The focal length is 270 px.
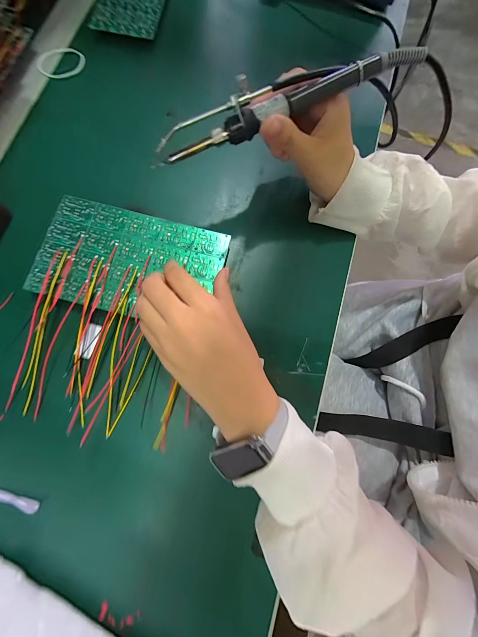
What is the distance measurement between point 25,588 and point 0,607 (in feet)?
0.068

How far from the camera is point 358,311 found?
38.2 centimetres

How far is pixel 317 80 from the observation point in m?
0.186

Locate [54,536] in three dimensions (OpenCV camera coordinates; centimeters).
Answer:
(-15.2, 17.8, 22.5)

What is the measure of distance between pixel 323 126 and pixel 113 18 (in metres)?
0.316

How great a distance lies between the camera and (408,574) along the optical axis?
18.8 cm

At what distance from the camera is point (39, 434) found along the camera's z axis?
0.243 meters

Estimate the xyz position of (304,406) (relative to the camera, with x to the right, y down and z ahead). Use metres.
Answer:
(0.061, 0.081, 0.256)

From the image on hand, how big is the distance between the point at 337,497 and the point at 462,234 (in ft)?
0.907

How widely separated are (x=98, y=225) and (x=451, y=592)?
0.390 m

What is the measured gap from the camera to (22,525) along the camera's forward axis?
222 mm

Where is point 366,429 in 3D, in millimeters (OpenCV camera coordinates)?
(141, 122, 307)

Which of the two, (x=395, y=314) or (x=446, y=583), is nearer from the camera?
(x=446, y=583)

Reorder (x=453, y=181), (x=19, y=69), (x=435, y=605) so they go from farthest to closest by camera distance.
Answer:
1. (x=19, y=69)
2. (x=453, y=181)
3. (x=435, y=605)

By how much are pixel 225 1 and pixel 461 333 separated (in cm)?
49.1

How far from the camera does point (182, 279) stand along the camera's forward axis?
0.207 metres

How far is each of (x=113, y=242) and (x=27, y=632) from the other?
0.289m

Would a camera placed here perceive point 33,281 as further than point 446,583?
Yes

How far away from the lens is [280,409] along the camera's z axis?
0.207m

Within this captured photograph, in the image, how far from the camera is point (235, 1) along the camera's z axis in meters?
0.325

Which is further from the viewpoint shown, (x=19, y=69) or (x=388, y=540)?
(x=19, y=69)

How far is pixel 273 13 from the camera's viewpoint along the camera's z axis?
323 mm

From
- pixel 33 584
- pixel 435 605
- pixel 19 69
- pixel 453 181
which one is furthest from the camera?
pixel 19 69
